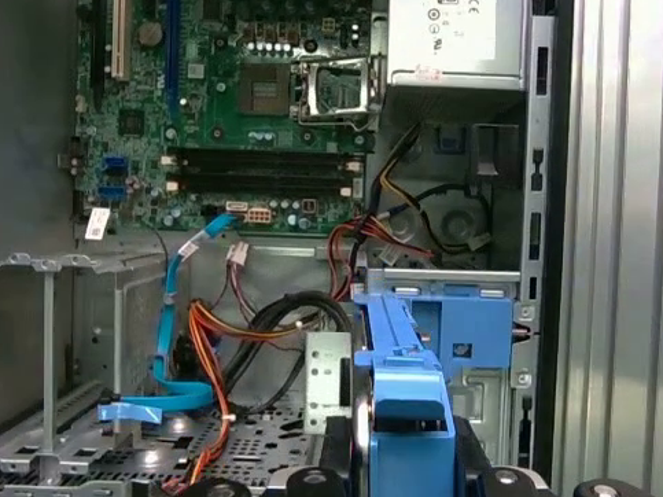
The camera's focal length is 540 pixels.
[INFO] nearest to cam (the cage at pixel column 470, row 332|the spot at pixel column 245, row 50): The cage at pixel column 470, row 332
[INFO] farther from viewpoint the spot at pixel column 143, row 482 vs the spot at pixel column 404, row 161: The spot at pixel column 404, row 161
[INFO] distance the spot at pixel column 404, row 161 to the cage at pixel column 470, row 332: 7.8 inches
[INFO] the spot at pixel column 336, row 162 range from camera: 17.5 inches
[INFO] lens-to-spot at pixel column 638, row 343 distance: 18.4 inches
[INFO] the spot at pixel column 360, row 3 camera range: 17.3 inches
